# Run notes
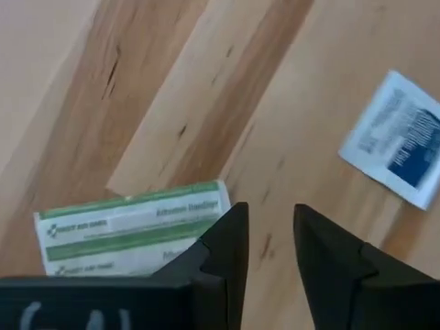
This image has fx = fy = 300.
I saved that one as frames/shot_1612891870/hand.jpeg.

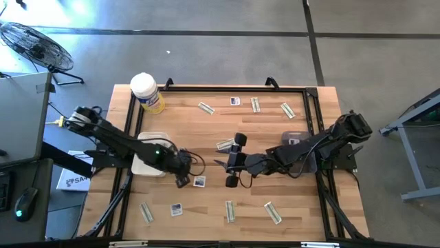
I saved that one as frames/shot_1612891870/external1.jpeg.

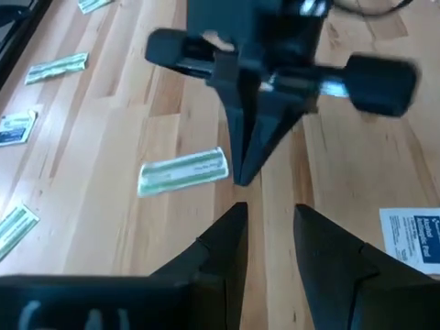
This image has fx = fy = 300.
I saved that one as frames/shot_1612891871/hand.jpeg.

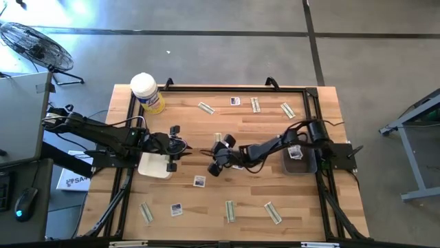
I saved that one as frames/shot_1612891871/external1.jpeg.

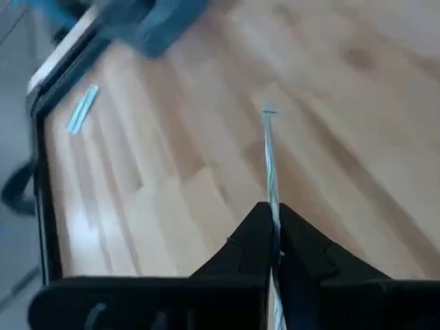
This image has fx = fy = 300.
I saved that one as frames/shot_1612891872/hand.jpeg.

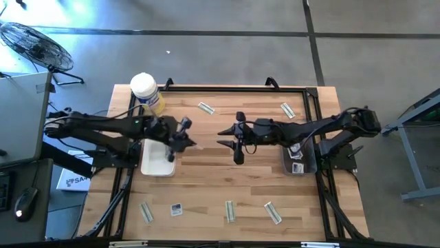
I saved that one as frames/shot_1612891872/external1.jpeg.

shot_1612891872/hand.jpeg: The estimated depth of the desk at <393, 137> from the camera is 9.3 in.
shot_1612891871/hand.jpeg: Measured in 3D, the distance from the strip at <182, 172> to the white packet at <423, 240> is 8.5 in.
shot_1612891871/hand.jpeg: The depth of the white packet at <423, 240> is 8.2 in.
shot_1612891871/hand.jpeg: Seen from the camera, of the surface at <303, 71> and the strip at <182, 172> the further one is the strip at <182, 172>.
